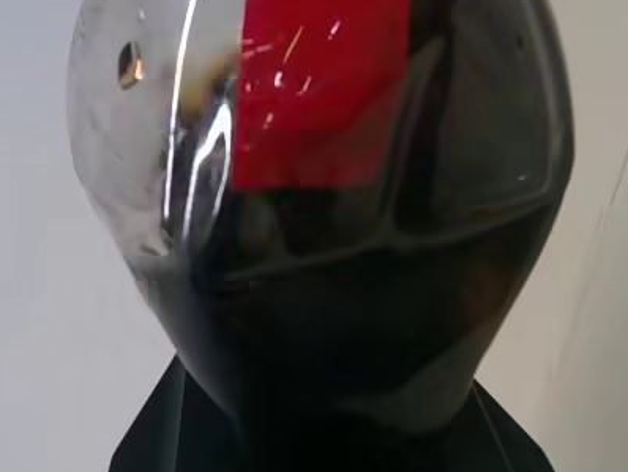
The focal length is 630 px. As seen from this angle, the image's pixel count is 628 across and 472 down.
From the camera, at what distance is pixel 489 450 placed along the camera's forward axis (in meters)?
0.069

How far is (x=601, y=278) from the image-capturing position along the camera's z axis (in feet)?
0.934

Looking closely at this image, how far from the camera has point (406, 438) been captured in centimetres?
6.8

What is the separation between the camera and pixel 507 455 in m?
0.069

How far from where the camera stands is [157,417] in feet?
0.223

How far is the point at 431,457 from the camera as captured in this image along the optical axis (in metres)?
0.068
